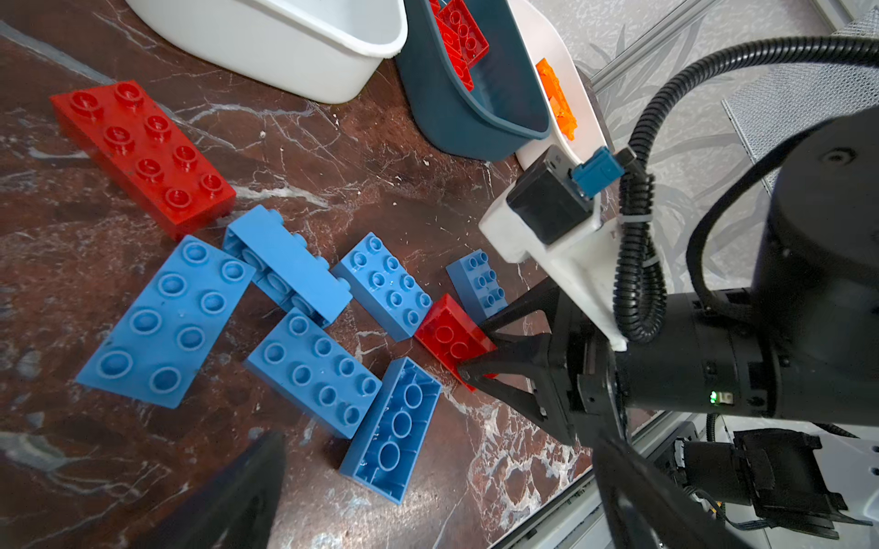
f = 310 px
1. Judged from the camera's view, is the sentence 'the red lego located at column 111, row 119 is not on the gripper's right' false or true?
true
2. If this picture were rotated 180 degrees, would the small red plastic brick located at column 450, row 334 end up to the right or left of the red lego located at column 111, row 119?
left
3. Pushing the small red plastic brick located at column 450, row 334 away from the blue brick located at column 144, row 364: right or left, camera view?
right
